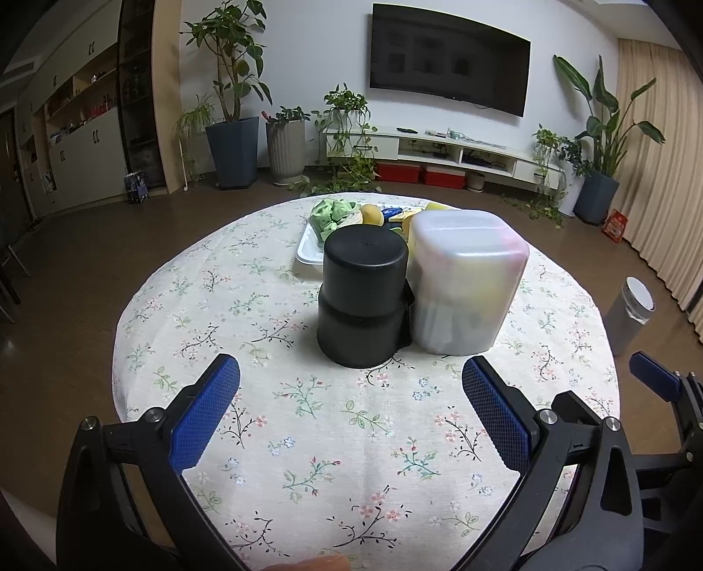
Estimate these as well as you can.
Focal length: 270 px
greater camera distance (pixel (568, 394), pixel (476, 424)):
pixel (476, 424)
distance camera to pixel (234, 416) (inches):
8
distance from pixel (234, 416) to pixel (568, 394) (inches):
9
